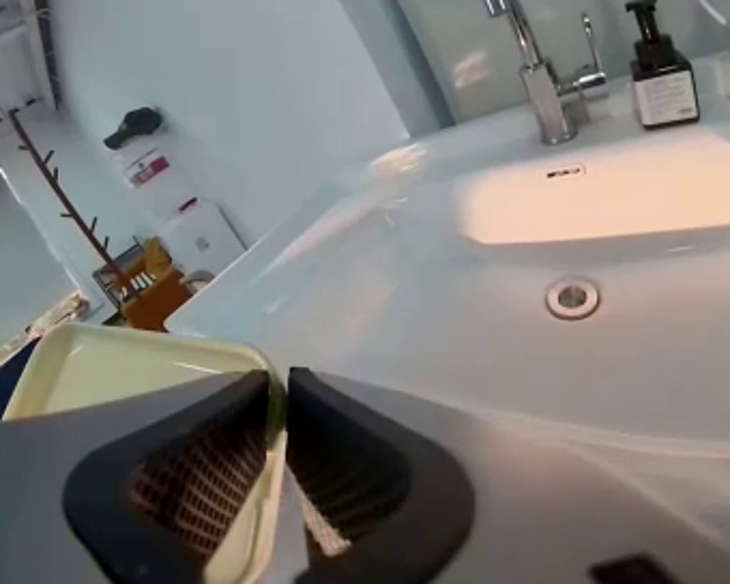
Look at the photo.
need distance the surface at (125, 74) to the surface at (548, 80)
173.4 centimetres
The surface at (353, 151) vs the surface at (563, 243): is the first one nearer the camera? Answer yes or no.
No
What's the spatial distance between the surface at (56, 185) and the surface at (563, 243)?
181.0 centimetres
